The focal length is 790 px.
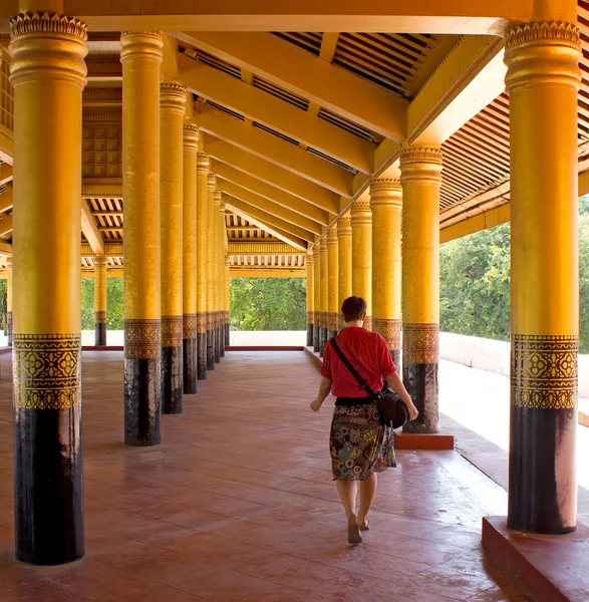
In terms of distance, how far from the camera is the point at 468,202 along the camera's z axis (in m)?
13.4

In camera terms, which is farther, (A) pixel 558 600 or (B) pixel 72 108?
(B) pixel 72 108

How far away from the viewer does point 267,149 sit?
44.5 feet

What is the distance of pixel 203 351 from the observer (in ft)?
51.1

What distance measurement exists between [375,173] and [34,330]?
6763mm

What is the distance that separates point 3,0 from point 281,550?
3.73 metres

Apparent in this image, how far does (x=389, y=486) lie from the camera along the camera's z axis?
650 centimetres

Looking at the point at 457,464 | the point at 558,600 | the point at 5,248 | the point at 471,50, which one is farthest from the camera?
the point at 5,248

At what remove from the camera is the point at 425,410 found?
8.37 m

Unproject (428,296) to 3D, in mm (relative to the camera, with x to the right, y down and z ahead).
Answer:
(1449, -49, 8484)

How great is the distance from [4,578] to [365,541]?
84.3 inches

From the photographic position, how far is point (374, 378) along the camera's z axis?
4805 mm

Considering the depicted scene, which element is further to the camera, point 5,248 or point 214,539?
point 5,248

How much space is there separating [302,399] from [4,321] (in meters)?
37.2

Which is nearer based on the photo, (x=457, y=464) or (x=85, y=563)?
(x=85, y=563)

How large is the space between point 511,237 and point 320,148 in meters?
6.19

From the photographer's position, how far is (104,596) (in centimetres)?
404

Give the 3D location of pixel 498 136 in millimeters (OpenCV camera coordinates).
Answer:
(2395, -1929, 9258)

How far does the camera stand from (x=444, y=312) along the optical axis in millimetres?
42312

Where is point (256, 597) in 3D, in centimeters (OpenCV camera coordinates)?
(-19, 151, 401)

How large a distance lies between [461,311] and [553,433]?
3670 centimetres

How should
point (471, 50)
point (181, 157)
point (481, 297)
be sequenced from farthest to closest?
point (481, 297) > point (181, 157) > point (471, 50)

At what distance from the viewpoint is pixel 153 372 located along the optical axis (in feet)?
27.6
